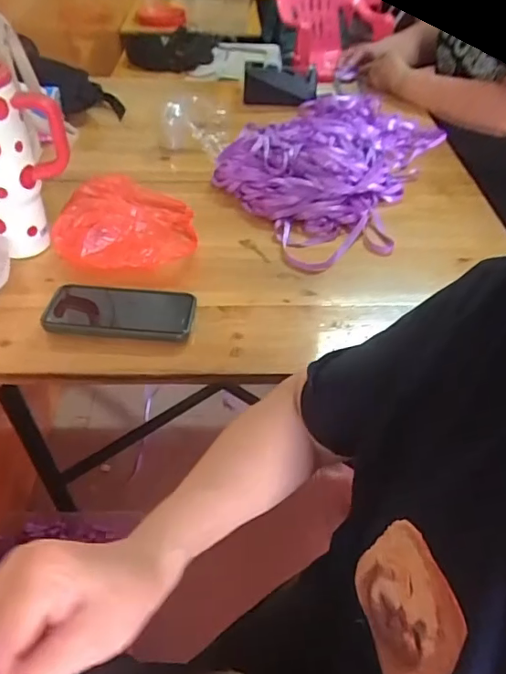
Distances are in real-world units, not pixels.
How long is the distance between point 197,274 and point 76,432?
901mm

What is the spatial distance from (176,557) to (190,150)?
2.352 feet

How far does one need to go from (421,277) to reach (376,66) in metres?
0.64

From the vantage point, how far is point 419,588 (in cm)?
30.9

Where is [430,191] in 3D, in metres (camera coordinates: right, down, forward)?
(0.283, -0.232, 0.811)

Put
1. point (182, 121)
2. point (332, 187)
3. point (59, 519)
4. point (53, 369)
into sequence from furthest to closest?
point (59, 519) > point (182, 121) > point (332, 187) > point (53, 369)

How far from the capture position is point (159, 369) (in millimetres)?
535

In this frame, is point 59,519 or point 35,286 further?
point 59,519

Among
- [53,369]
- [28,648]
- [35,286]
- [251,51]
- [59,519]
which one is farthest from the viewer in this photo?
[251,51]

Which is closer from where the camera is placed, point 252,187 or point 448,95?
point 252,187

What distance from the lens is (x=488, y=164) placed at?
41.95 inches

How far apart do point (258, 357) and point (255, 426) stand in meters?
0.13

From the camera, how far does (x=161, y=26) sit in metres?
2.00

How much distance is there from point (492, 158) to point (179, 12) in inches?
60.52

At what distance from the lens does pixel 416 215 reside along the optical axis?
0.77 m

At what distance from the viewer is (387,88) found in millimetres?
1040

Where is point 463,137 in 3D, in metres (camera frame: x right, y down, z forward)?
(0.418, -0.396, 1.011)

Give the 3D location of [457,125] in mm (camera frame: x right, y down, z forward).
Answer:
(402, -417, 1003)

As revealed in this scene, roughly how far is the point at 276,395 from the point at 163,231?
30.9 cm

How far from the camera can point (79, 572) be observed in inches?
10.71

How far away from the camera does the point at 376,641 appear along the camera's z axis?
1.123 ft

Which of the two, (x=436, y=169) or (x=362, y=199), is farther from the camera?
(x=436, y=169)

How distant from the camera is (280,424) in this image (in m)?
0.43
